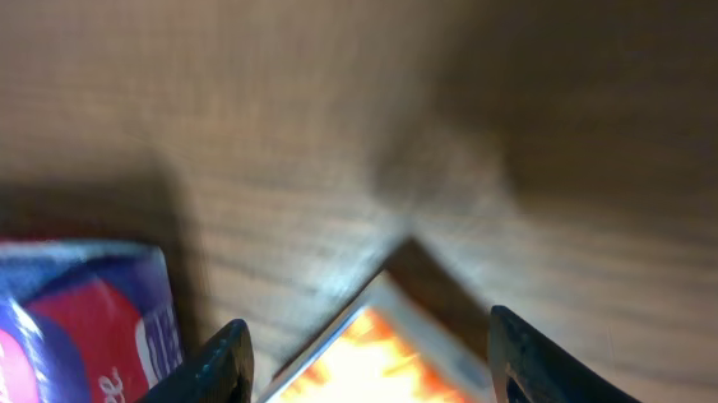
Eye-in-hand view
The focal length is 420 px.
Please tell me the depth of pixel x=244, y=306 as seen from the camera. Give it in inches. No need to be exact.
Roughly 6 in.
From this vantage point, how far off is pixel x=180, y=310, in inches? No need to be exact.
Roughly 7 in.
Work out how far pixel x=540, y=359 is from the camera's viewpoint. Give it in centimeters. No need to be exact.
Roughly 7 cm.
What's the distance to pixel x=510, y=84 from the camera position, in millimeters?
Roughly 116 mm.
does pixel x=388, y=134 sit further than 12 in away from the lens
No.
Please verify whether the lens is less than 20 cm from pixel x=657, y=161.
Yes.
